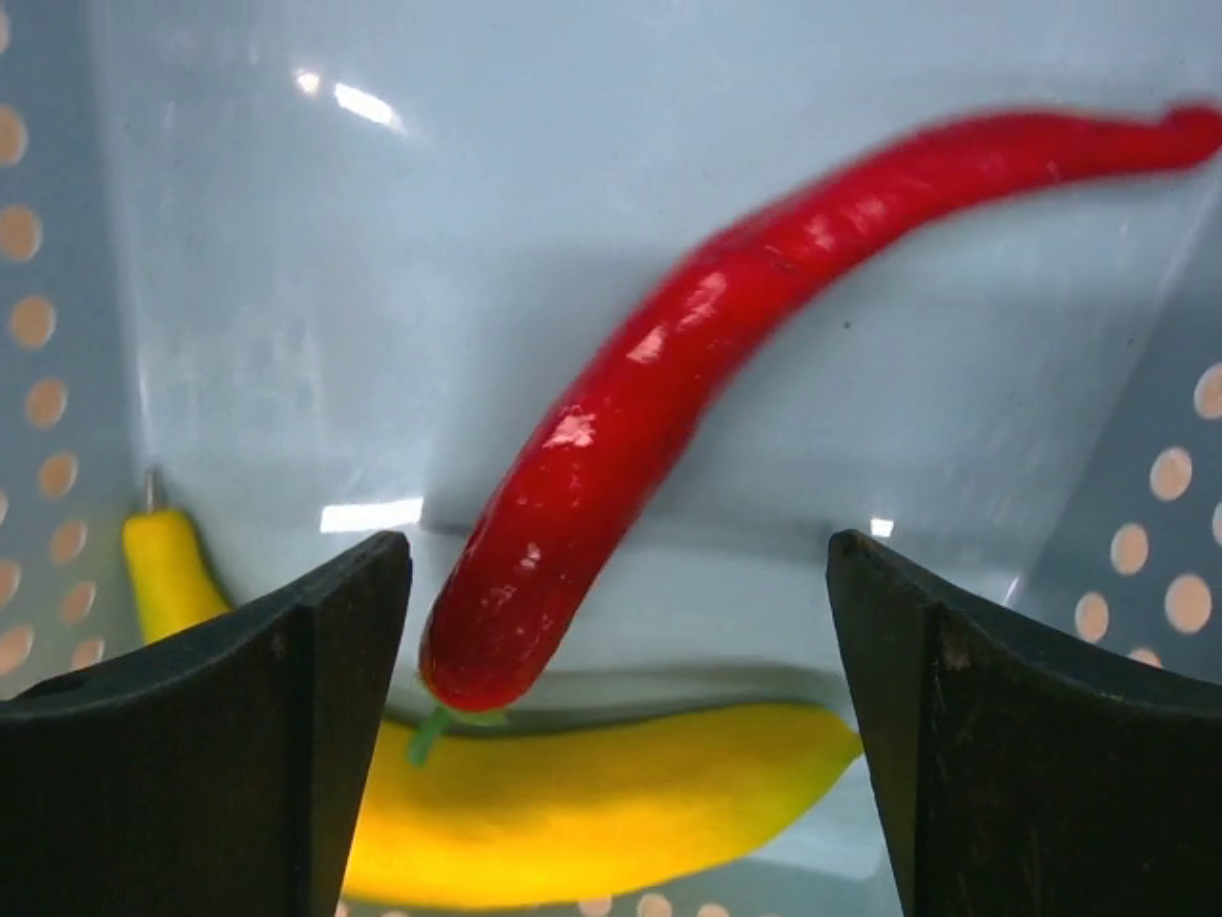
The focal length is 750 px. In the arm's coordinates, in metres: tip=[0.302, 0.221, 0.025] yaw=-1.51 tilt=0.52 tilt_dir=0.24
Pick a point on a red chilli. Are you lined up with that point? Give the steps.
Red chilli: pixel (604, 447)
Where the gripper would land: (618, 548)
Gap right in the picture ≈ 0.000 m
Gap up in the picture ≈ 0.027 m
Picture right, in the arm's axes = (cos(yaw), sin(yaw)) = (cos(-1.51), sin(-1.51)) = (0.061, -0.998)
Picture up, in the arm's axes = (-sin(yaw), cos(yaw)) = (0.998, 0.061)
Move = gap right × picture right + gap up × picture up = 0.000 × (0.061, -0.998) + 0.027 × (0.998, 0.061) = (0.027, 0.002) m
New position = tip + move = (0.302, 0.221) + (0.027, 0.002) = (0.329, 0.223) m
Length of the move = √(0.027² + 0.002²) = 0.027 m
Lined up (within 0.02 m)? 0.027 ≥ 0.02, so no
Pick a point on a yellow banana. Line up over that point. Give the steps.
Yellow banana: pixel (613, 810)
Where the gripper would land: (618, 548)
Gap right in the picture ≈ 0.001 m
Gap up in the picture ≈ -0.053 m
Picture right, in the arm's axes = (cos(yaw), sin(yaw)) = (cos(-1.51), sin(-1.51)) = (0.061, -0.998)
Picture up, in the arm's axes = (-sin(yaw), cos(yaw)) = (0.998, 0.061)
Move = gap right × picture right + gap up × picture up = 0.001 × (0.061, -0.998) + (-0.053) × (0.998, 0.061) = (-0.053, -0.004) m
New position = tip + move = (0.302, 0.221) + (-0.053, -0.004) = (0.249, 0.217) m
Length of the move = √((-0.053)² + (-0.004)²) = 0.053 m
Already lined up (within 0.02 m)? 0.053 ≥ 0.02, so no
